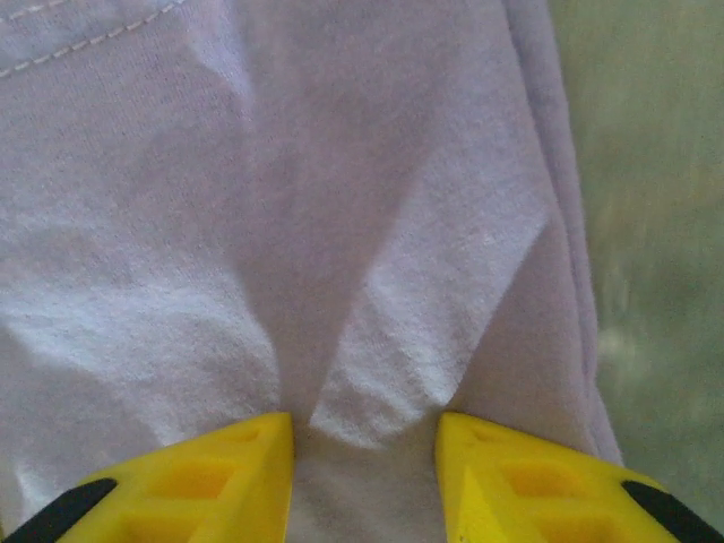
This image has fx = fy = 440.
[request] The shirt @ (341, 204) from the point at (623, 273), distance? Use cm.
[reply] roughly 5.0 cm
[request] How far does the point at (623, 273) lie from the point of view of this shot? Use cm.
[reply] It's 7.5 cm away.
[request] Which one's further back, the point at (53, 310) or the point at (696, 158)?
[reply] the point at (53, 310)
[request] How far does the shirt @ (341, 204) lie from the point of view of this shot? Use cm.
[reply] 7.9 cm, roughly.
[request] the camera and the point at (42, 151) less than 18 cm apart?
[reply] Yes
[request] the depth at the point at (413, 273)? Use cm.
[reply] About 8.1 cm from the camera.
